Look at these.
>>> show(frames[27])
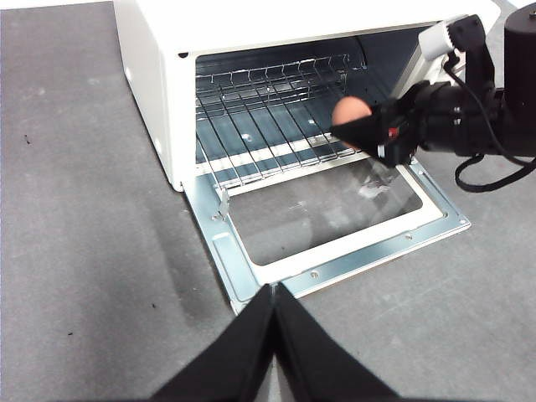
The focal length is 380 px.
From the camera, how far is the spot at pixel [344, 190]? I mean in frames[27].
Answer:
0.495 m
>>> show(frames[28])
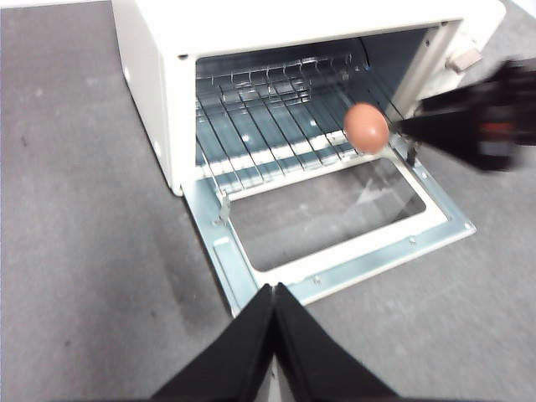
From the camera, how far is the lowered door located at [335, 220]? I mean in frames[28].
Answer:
0.461 m
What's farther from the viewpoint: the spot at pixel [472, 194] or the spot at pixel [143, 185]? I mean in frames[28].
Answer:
the spot at pixel [472, 194]
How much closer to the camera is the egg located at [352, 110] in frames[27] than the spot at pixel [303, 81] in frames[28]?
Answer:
0.126 m
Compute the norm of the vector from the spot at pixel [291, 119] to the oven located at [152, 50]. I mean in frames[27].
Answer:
0.251 m
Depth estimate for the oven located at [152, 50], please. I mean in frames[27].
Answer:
0.300 m
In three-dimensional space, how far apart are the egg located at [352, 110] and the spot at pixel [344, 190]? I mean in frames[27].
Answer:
0.113 m
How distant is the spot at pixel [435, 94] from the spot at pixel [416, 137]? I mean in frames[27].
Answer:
0.044 m
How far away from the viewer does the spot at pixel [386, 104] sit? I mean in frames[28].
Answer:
0.477 m
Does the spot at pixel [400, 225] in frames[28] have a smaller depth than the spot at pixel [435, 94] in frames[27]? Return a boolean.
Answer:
false
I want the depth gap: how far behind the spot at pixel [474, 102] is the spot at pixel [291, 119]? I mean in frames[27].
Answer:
0.189 m
